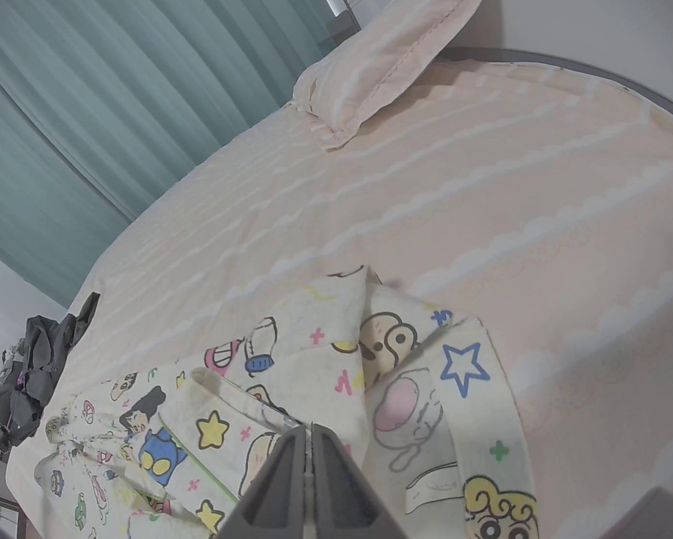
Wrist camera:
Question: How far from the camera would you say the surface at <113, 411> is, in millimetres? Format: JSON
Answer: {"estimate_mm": 189}

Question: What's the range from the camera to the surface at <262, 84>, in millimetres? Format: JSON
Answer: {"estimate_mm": 1196}

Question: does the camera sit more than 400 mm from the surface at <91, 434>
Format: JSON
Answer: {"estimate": false}

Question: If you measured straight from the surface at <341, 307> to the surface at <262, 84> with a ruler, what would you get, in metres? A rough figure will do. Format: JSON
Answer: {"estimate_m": 1.54}

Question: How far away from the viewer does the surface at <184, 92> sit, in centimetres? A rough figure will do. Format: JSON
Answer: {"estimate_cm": 108}

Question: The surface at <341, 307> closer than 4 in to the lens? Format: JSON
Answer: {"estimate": false}

